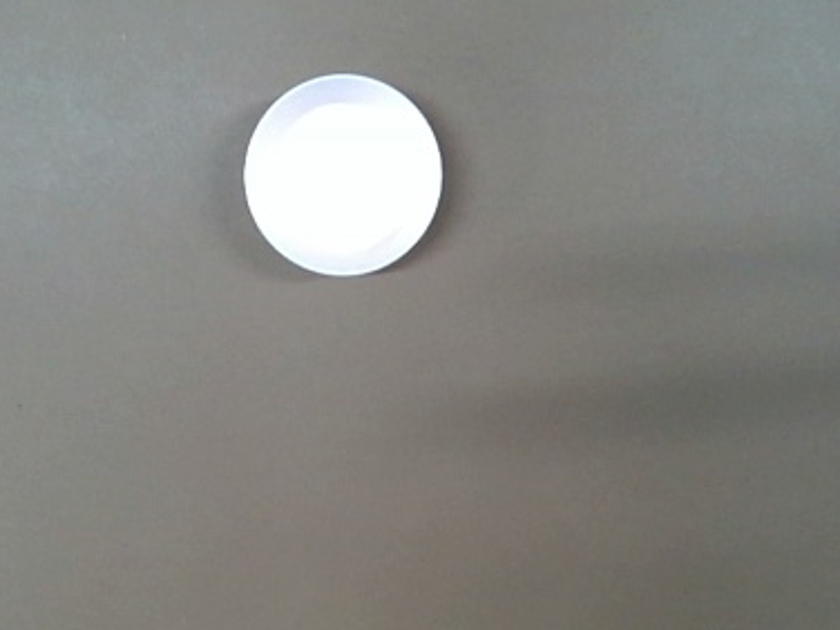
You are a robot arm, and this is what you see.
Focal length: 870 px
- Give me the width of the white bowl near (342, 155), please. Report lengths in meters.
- 0.123 meters
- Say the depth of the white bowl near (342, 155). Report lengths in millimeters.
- 562 millimeters
